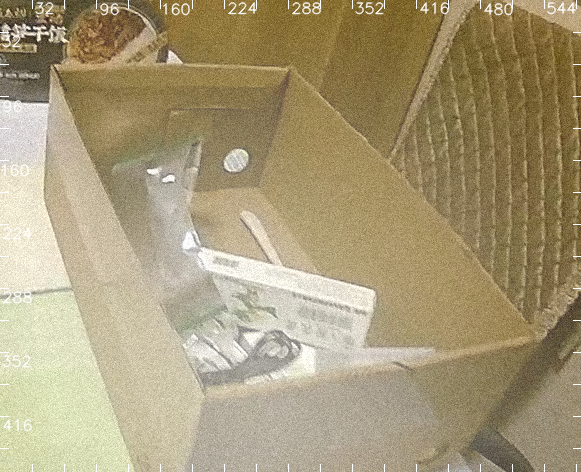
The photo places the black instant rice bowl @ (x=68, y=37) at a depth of 25.8 inches.
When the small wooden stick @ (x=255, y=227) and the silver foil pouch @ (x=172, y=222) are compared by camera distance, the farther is the small wooden stick.
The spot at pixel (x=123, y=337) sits 13.8 inches from the camera.
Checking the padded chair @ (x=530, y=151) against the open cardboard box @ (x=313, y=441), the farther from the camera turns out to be the padded chair.
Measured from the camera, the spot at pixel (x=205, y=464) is 11.5 inches away.
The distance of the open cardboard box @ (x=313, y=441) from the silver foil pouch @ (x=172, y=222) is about 6.7 inches.
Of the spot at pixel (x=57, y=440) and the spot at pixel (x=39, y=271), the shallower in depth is the spot at pixel (x=57, y=440).
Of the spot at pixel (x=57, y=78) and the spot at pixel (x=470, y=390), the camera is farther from the spot at pixel (x=57, y=78).
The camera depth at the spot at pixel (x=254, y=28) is 36.4 inches.
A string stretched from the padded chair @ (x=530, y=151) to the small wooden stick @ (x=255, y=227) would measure 18.4 inches.
